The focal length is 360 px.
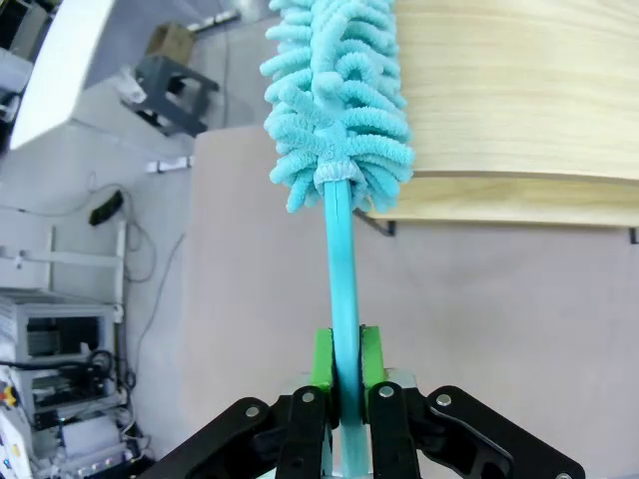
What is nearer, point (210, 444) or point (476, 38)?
point (210, 444)

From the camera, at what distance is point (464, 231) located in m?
0.514

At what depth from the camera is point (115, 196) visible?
197.2cm

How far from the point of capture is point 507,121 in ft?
0.617

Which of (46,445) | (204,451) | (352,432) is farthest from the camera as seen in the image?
(46,445)

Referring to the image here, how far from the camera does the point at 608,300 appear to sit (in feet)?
1.389

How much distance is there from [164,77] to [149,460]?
2.159 metres

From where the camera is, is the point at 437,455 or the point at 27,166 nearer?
the point at 437,455

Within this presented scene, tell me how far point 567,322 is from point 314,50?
51.9 centimetres

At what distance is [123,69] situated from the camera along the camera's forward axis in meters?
1.404

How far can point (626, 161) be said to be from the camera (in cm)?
15.9

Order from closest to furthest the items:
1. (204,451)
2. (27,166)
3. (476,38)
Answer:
(204,451) < (476,38) < (27,166)

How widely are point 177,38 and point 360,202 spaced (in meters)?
2.327

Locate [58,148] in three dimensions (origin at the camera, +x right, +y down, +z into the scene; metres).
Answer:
(-2.227, -0.822, 2.406)

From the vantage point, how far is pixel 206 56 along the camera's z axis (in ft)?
6.363

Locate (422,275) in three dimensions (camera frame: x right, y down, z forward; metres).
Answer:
(0.149, 0.045, 0.529)

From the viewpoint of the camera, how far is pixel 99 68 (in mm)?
2322

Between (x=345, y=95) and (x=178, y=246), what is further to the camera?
(x=178, y=246)

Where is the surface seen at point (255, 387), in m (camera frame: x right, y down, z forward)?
(-0.121, 0.253, 0.608)

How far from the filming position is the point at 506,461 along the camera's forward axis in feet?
0.236

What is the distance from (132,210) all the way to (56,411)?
1.231 m

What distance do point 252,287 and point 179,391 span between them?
1447mm

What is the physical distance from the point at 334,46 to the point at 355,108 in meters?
0.029
